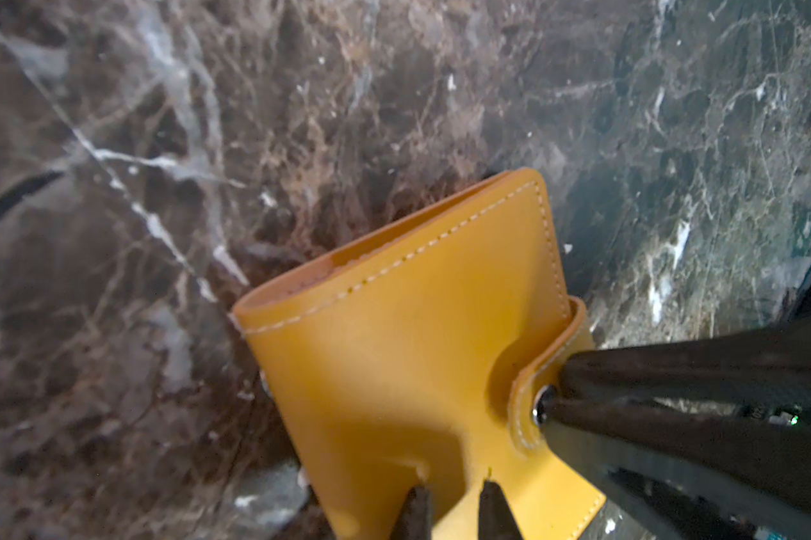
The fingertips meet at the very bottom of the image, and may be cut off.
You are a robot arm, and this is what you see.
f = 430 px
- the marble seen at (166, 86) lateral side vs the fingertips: Left
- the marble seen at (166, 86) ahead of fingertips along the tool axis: 18 mm
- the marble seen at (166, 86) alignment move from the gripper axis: Left by 48 mm, then up by 79 mm
